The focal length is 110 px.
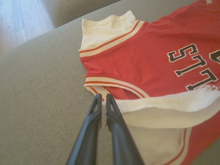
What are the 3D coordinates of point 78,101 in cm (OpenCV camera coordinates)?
(-5.3, 3.3, 19.0)

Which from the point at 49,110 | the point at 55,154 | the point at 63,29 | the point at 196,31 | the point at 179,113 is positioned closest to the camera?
the point at 179,113

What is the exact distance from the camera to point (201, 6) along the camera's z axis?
0.266 meters

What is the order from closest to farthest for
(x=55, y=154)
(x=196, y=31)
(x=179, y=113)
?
(x=179, y=113) < (x=55, y=154) < (x=196, y=31)

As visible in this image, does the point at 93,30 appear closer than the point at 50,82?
No

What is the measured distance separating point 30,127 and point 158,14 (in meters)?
0.367

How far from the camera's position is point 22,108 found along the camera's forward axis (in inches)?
7.75

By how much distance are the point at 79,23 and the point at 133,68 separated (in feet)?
0.696

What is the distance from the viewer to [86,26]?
272 mm

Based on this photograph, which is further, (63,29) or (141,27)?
(63,29)

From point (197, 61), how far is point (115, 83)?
0.152 metres

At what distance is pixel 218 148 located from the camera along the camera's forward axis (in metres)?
0.159

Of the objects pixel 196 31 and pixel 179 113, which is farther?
pixel 196 31

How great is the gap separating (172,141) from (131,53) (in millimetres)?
152

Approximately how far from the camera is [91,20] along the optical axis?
302mm

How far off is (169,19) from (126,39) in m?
0.105

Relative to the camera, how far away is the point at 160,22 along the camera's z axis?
234 mm

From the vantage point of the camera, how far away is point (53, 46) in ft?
0.861

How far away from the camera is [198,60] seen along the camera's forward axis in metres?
0.204

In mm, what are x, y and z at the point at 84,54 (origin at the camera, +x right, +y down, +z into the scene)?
(-49, -54, 211)

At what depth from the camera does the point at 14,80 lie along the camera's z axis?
0.230m

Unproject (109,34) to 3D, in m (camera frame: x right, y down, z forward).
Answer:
(-0.002, -0.107, 0.249)

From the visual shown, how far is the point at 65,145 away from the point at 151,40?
23.8 cm
